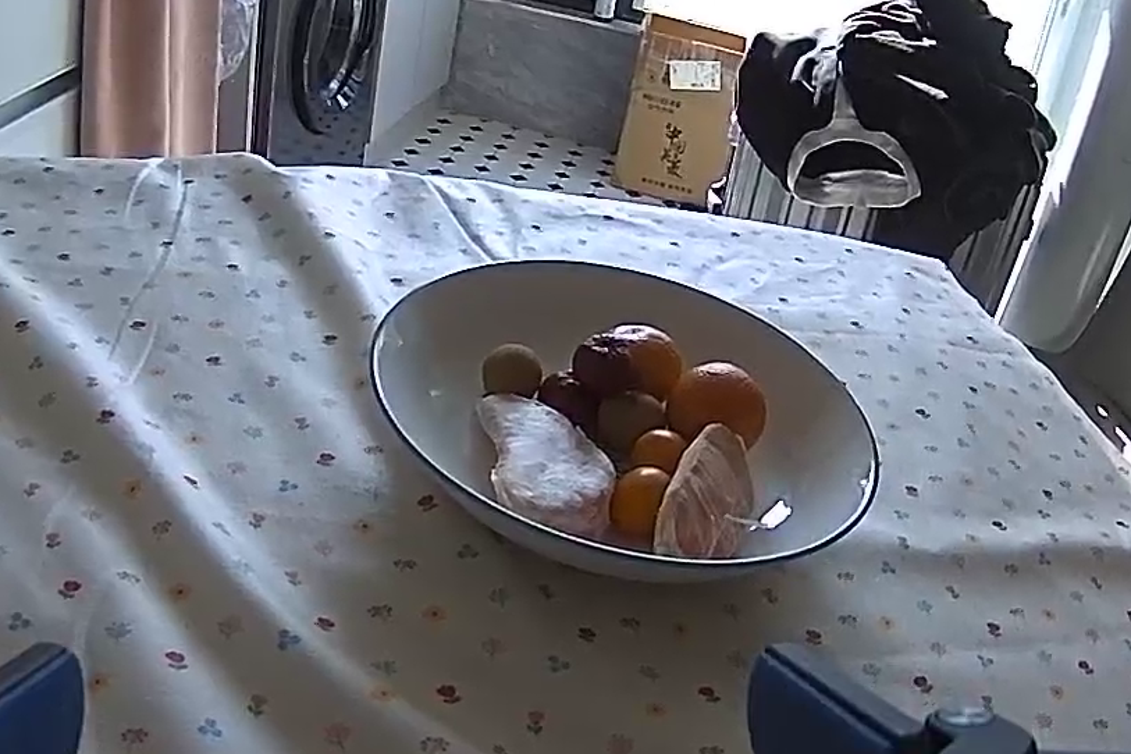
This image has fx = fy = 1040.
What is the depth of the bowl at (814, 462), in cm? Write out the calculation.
Actual size ≈ 20.3 cm
Edge pixels: (371, 361), (875, 487)
Size in pixels = √((875 − 371)² + (487 − 361)²) = 520 px
Depth = focal length × actual size / size in pixels = 1040 × 20.3 / 520 = 40.6 cm
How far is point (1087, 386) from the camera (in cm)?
121.6
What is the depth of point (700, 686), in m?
0.326
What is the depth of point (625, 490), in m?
0.372
